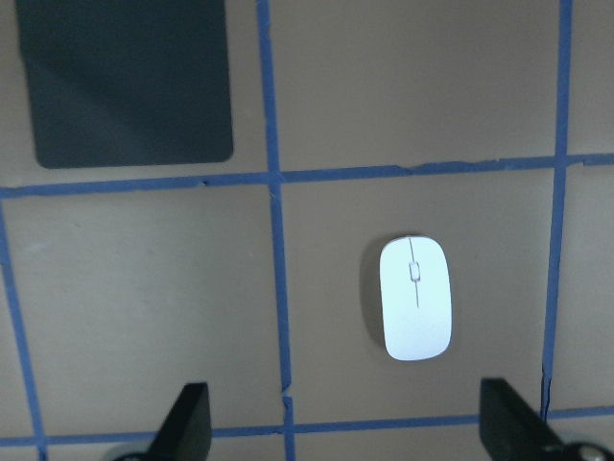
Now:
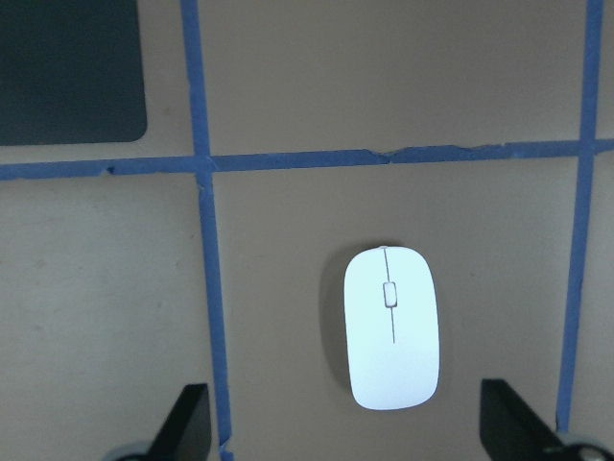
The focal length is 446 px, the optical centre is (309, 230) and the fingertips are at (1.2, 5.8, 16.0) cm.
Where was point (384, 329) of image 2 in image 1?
[410, 297]
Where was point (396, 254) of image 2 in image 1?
[418, 241]
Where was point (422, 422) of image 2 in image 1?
[439, 370]
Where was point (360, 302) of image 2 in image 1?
[392, 277]
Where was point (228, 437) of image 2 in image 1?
[288, 385]
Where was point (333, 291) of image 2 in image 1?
[371, 270]
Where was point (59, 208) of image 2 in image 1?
[166, 212]
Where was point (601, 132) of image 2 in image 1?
[570, 149]
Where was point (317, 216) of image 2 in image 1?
[358, 214]
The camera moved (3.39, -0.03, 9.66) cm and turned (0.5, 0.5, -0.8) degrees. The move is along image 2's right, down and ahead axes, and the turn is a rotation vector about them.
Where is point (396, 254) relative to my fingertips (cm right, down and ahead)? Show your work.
Same point in image 1: (418, 241)
Lens distortion: small
Without the rotation = (418, 241) rotated by (-0.5, -0.5, 0.8) degrees = (414, 246)
Parallax in x = 414 - 396 = 18 px
Pixels from centre = 414 - 309 = 105 px
Depth = (focal length × move right - pixels from centre × move ahead) / parallax = (446 × 3.39 - 105 × 9.66) / 18 = (1511.94 - 1014.3) / 18 = 497.64 / 18 = 27.6 cm
Right of the camera = (x - centre x) × depth / focal length = (396 - 309) × 27.6 / 446 = 5.4 cm
Down from the camera = (y - centre y) × depth / focal length = (254 - 230) × 27.6 / 446 = 1.5 cm
From the fingertips = (right, down, depth) - fingertips = (5.4, 1.5, 27.6) - (1.2, 5.8, 16.0) = (4.2, -4.3, 11.6) cm
Is that point where the fingertips would close? no
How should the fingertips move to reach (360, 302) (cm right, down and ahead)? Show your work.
Same point in image 1: (392, 277)
Lens distortion: small
Without the rotation = (392, 277) rotated by (-0.5, -0.5, 0.8) degrees = (387, 282)
Parallax in x = 387 - 360 = 27 px
Pixels from centre = 387 - 309 = 78 px
Depth = (focal length × move right - pixels from centre × move ahead) / parallax = (446 × 3.39 - 78 × 9.66) / 27 = (1511.94 - 753.48) / 27 = 758.46 / 27 = 28.1 cm
Right of the camera = (x - centre x) × depth / focal length = (360 - 309) × 28.1 / 446 = 3.2 cm
Down from the camera = (y - centre y) × depth / focal length = (302 - 230) × 28.1 / 446 = 4.5 cm
From the fingertips = (right, down, depth) - fingertips = (3.2, 4.5, 28.1) - (1.2, 5.8, 16.0) = (2.0, -1.3, 12.1) cm
Is that point where the fingertips would close? no
